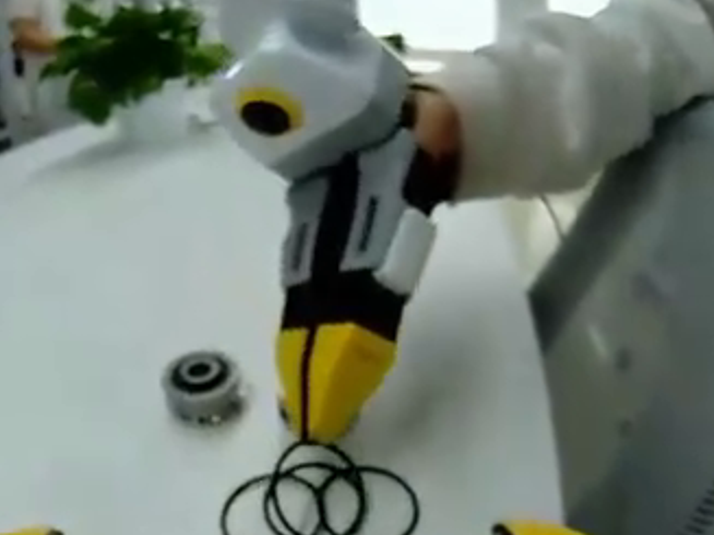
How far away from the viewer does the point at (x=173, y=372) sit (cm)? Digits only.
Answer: 22.2
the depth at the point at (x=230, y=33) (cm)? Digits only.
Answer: 436.1
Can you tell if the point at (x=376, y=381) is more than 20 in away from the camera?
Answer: No.
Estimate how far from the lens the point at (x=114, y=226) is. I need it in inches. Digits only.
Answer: 17.6
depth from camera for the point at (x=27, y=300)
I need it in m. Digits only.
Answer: 0.312
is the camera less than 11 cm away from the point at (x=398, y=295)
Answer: No.
